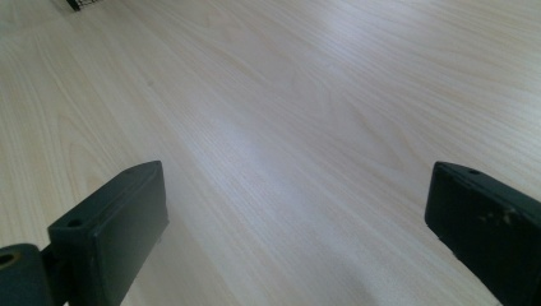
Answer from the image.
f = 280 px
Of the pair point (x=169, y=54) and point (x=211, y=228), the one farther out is point (x=169, y=54).
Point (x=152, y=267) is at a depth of 16.5 cm.
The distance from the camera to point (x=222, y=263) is 16.2 cm.
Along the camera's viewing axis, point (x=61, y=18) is 33.6 cm out.
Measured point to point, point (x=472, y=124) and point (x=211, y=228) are 19.7 cm apart.
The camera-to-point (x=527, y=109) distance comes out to 20.1 cm.
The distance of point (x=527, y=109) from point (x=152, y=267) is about 28.0 cm.
